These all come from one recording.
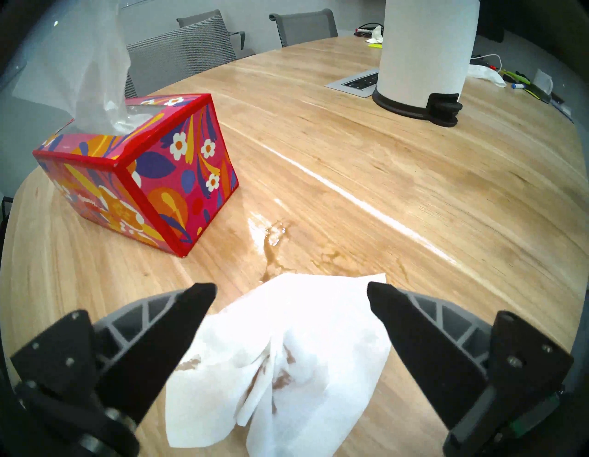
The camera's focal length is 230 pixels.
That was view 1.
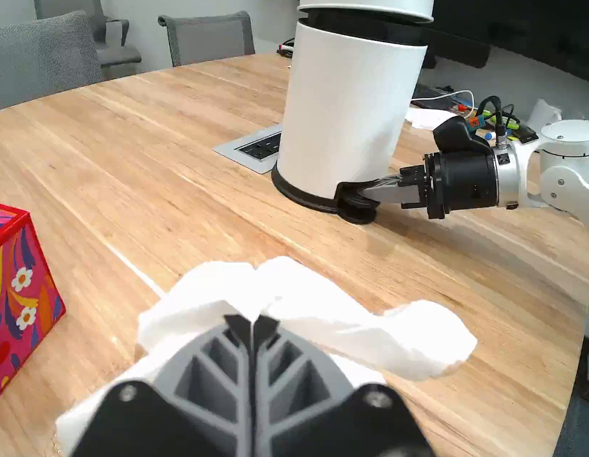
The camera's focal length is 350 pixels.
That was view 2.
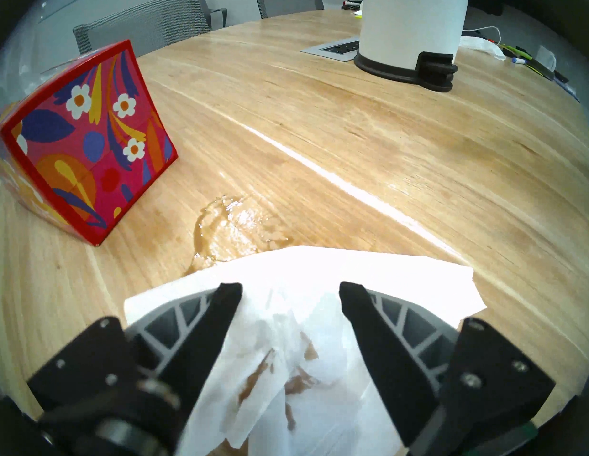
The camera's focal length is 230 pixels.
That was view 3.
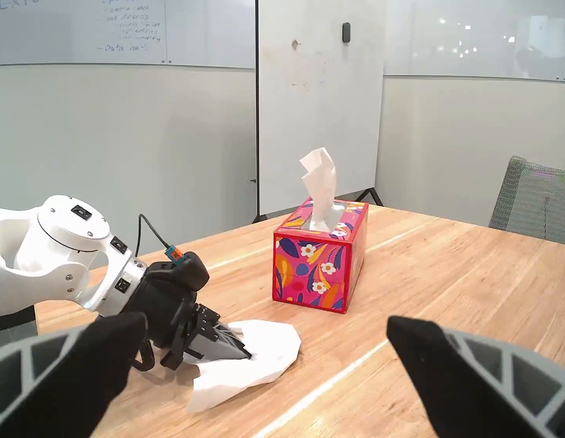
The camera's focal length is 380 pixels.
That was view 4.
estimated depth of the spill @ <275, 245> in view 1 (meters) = 0.230
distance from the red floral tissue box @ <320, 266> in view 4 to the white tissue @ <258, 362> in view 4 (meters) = 0.178
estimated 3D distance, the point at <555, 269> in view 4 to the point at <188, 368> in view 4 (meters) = 0.742
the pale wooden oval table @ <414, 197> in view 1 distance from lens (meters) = 0.260
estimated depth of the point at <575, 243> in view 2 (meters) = 0.565
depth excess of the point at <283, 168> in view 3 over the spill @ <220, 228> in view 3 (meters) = 0.038
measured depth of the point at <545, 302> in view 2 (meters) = 0.433
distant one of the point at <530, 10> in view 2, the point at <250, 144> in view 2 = point at <530, 10> in view 2
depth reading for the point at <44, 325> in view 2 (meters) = 0.274
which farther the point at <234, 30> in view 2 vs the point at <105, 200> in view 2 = point at <234, 30> in view 2
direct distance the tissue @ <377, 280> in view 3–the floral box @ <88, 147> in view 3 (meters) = 0.218
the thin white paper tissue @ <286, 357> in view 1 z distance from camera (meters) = 0.156
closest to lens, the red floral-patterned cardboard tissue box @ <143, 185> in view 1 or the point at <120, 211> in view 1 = red floral-patterned cardboard tissue box @ <143, 185> in view 1
